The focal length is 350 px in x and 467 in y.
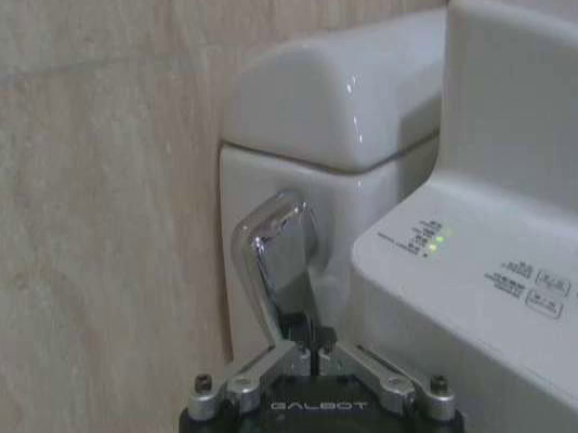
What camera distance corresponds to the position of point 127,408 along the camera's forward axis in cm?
30.1

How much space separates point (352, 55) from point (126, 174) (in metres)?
0.190

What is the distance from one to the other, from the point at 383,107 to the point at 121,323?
245 millimetres

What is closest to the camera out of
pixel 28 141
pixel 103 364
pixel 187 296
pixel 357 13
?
pixel 28 141

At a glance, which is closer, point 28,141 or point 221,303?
point 28,141

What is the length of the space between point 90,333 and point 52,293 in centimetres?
3.7

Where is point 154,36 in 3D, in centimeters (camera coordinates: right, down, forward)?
(-11.1, -11.1, 29.3)

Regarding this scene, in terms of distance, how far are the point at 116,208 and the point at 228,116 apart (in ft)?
0.366

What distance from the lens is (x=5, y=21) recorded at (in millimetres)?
227

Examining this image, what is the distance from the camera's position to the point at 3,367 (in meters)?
0.240

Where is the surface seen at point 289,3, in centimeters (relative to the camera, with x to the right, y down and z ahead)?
(0.1, -17.7, 39.4)

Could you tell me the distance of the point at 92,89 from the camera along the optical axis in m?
0.264

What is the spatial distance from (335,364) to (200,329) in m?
0.219

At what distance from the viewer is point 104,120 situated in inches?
10.70

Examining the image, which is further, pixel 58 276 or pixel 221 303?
pixel 221 303

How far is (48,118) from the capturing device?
246 mm

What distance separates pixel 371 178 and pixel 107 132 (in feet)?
0.663

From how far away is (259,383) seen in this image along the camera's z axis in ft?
0.464

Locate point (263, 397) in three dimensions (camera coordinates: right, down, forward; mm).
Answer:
(-10, 56, 144)

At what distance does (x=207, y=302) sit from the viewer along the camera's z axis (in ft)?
1.151

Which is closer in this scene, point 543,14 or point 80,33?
point 543,14

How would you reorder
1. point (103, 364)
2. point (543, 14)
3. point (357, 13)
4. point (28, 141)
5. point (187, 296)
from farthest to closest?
point (357, 13), point (187, 296), point (103, 364), point (28, 141), point (543, 14)

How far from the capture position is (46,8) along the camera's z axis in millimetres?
240
